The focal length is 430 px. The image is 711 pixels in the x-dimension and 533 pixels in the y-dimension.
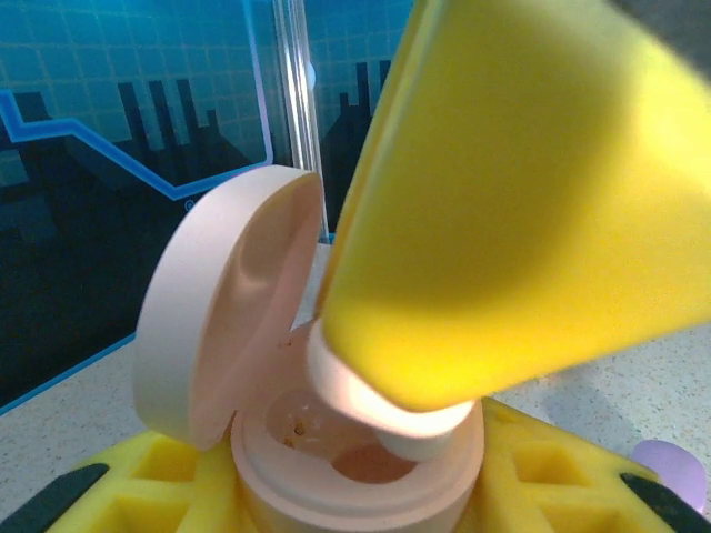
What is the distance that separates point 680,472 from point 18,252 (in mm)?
613

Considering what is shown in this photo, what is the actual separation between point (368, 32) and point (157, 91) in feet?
1.10

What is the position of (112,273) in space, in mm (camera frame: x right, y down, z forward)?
(-308, 10, 546)

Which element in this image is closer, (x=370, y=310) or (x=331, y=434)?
(x=370, y=310)

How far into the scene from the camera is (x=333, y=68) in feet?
2.41

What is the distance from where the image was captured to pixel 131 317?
22.64 inches

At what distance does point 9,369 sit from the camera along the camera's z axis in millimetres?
461

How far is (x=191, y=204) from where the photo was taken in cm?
63.5

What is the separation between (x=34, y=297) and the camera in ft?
1.55

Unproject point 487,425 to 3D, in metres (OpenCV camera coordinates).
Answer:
(0.022, 0.027, 0.072)

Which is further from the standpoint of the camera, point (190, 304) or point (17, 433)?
point (17, 433)

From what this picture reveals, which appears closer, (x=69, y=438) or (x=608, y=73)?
(x=608, y=73)

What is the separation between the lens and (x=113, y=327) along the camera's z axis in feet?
1.82

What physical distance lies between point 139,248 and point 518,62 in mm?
621

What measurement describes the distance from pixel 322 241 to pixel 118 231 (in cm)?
38.0

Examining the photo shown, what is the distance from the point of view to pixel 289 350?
0.281ft

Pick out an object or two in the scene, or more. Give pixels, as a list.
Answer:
- pink case (262, 333)

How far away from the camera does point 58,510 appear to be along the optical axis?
0.171 ft
